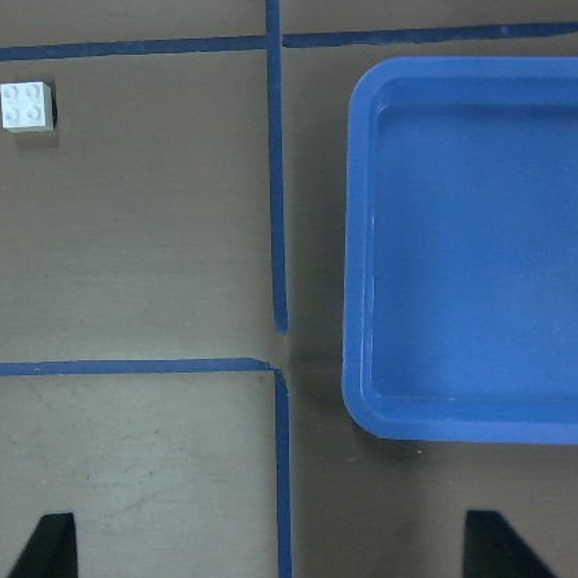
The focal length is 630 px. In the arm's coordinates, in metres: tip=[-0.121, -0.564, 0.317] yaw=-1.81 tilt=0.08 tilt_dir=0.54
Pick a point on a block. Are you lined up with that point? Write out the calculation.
Block: at (26, 106)
Where the gripper would land: (266, 347)
Gap right in the picture ≈ -0.174 m
Gap up in the picture ≈ 0.182 m
Picture right, in the arm's axes = (cos(yaw), sin(yaw)) = (cos(-1.81), sin(-1.81)) = (-0.237, -0.972)
Picture up, in the arm's axes = (-sin(yaw), cos(yaw)) = (0.972, -0.237)
Move = gap right · picture right + gap up · picture up = -0.174 · (-0.237, -0.972) + 0.182 · (0.972, -0.237) = (0.218, 0.126) m
Target = tip + move = (-0.121, -0.564) + (0.218, 0.126) = (0.097, -0.438) m
Distance to move = √(0.218² + 0.126²) = 0.252 m
Lined up (within 0.02 m)? 0.252 ≥ 0.02, so no
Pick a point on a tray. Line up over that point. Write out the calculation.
Tray: at (508, 248)
Where the gripper would land: (266, 347)
Gap right in the picture ≈ 0.179 m
Gap up in the picture ≈ 0.072 m
Picture right, in the arm's axes = (cos(yaw), sin(yaw)) = (cos(-1.81), sin(-1.81)) = (-0.237, -0.972)
Picture up, in the arm's axes = (-sin(yaw), cos(yaw)) = (0.972, -0.237)
Move = gap right · picture right + gap up · picture up = 0.179 · (-0.237, -0.972) + 0.072 · (0.972, -0.237) = (0.028, -0.191) m
Target = tip + move = (-0.121, -0.564) + (0.028, -0.191) = (-0.093, -0.755) m
Distance to move = √(0.028² + (-0.191)²) = 0.193 m
Already lined up (within 0.02 m)? 0.193 ≥ 0.02, so no
